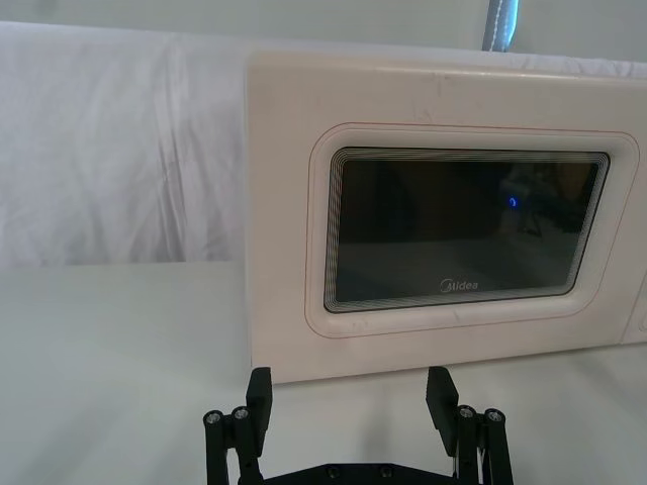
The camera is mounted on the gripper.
(1) which one is more distant pixel (266, 29) or pixel (518, 246)
Solution: pixel (266, 29)
(2) pixel (76, 190) further from lens than pixel (402, 435)
Yes or no?
Solution: yes
(3) From where this photo was taken, how far away is pixel (221, 82)? I need it in millimeters.
Solution: 561 mm
(4) I'd like the distance from the camera to pixel (172, 171). I need it in millimeters.
Solution: 589 mm
(5) Need depth of pixel (180, 453) from the camera. I need it in millimeters.
Solution: 280 mm
